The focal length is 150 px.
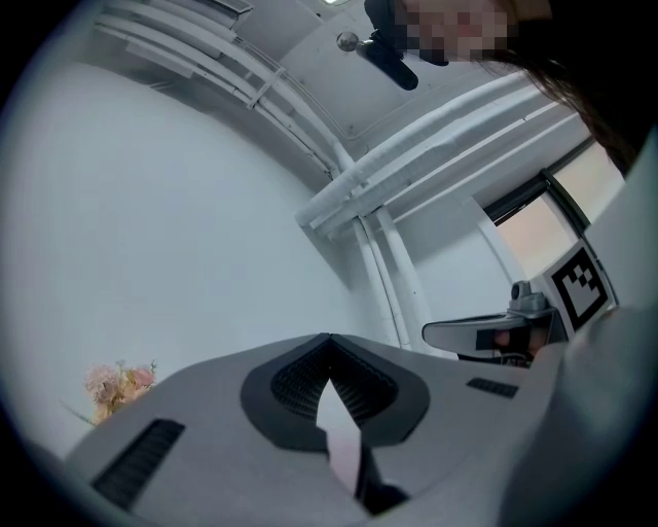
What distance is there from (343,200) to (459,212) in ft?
2.775

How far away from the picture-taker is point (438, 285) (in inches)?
33.88

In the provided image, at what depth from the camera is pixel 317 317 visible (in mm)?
819

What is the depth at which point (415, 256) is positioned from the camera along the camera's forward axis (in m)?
1.011

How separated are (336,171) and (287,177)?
498 millimetres

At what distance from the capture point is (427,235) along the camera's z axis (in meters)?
0.996

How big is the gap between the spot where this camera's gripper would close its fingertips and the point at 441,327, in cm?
10.8

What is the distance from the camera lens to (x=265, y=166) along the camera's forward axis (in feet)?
3.524

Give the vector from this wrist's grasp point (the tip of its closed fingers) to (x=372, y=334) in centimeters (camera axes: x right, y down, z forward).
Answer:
(29.7, 46.3, 90.4)

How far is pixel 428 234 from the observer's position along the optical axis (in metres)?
0.991

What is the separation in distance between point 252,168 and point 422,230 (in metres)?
1.299

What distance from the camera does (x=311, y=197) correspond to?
1.469 metres

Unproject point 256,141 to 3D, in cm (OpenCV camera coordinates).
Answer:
(-66.0, -108.3, 112.3)

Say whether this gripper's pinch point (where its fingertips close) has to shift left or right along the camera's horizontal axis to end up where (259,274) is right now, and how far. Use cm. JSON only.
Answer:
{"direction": "left", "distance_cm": 32.2}

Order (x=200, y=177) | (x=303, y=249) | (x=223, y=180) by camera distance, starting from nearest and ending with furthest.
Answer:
(x=200, y=177)
(x=223, y=180)
(x=303, y=249)

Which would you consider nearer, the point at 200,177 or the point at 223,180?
the point at 200,177

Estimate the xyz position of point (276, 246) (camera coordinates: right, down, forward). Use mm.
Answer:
(-292, -79, 819)

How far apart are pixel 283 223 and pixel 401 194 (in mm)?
898

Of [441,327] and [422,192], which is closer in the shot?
[441,327]

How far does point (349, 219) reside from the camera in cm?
112.3

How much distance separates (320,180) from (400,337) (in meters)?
1.854

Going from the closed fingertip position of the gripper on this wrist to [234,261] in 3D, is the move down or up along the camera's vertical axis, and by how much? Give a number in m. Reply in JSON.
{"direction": "up", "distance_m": 0.049}

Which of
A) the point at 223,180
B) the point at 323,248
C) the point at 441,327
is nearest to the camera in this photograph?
the point at 441,327

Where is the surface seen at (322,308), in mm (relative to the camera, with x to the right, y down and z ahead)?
(-42, 279, 887)

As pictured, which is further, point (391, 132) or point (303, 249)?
point (391, 132)

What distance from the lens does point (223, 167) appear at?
2.371 feet

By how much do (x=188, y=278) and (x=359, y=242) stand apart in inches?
38.38
